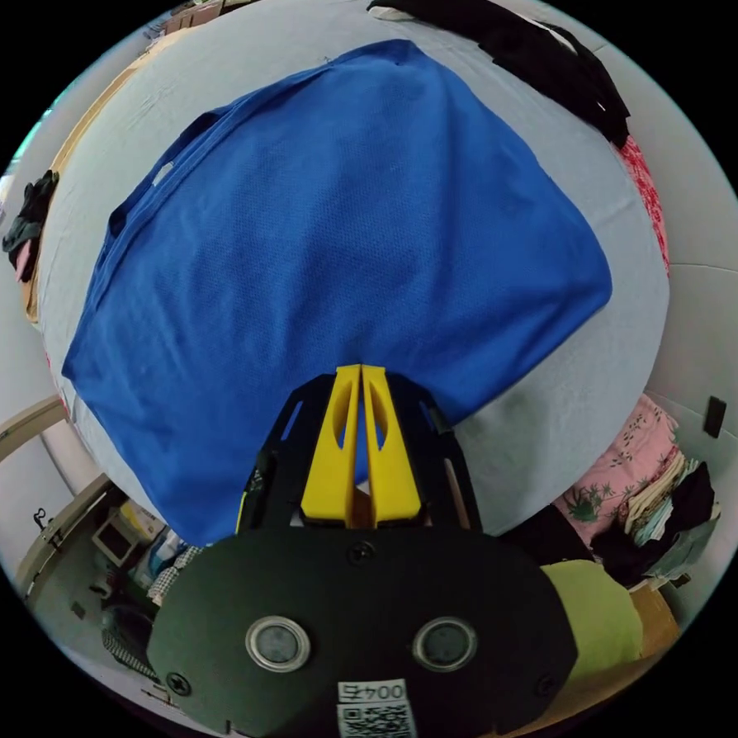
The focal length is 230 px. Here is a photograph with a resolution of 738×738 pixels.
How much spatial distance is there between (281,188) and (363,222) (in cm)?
9.1

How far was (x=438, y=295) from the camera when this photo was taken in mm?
202

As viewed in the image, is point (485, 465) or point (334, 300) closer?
point (334, 300)

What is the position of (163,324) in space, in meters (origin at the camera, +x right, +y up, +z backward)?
(-0.239, 0.054, -0.204)

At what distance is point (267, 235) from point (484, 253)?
8.17 inches

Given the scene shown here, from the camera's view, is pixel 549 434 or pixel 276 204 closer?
pixel 276 204

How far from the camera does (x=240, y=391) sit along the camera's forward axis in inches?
8.80

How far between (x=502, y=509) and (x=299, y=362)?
36.1cm

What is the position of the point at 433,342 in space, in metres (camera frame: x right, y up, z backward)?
(0.062, 0.026, -0.214)

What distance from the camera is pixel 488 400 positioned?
233 millimetres

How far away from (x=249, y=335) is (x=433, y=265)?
0.188 meters

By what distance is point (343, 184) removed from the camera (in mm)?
175

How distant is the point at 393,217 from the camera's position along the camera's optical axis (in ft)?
0.607

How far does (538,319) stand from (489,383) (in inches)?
3.42

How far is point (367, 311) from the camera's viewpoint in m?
0.208

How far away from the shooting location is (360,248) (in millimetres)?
191

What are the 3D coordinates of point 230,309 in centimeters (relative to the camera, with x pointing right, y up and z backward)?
(-13.8, 6.1, -20.3)

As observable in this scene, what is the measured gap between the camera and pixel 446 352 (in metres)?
0.217

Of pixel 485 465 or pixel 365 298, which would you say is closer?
pixel 365 298

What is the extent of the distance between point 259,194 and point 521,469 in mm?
459

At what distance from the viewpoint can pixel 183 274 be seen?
0.629 ft
